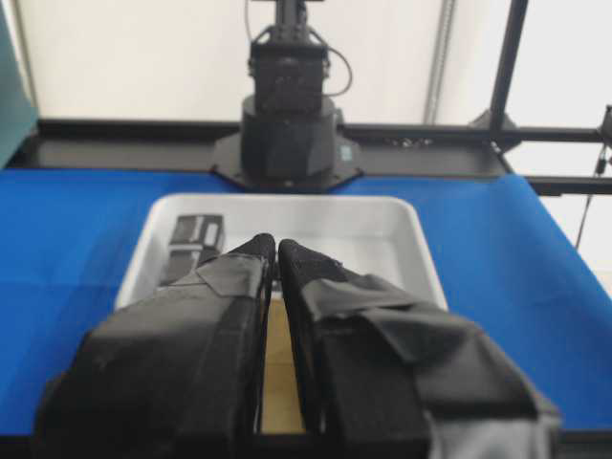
Nearer to camera: the spot at pixel (580, 352), or the spot at pixel (273, 141)?
=> The spot at pixel (580, 352) is in front.
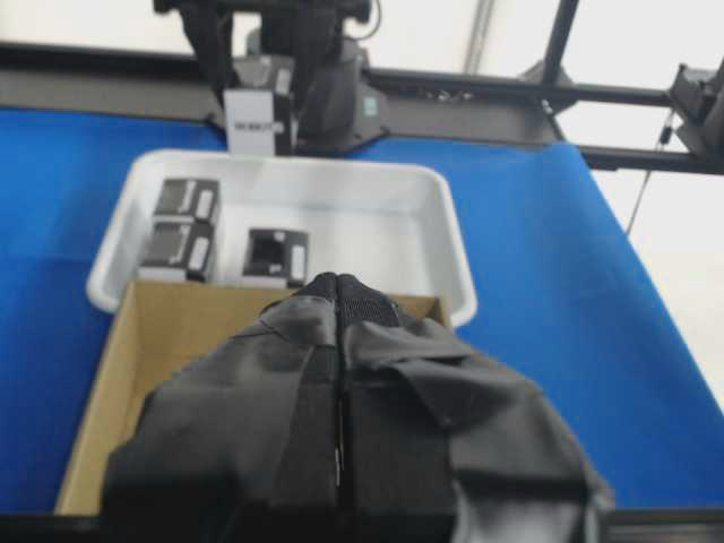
Nearer to camera: the spot at pixel (598, 149), or the spot at pixel (71, 152)?
=> The spot at pixel (71, 152) is in front.
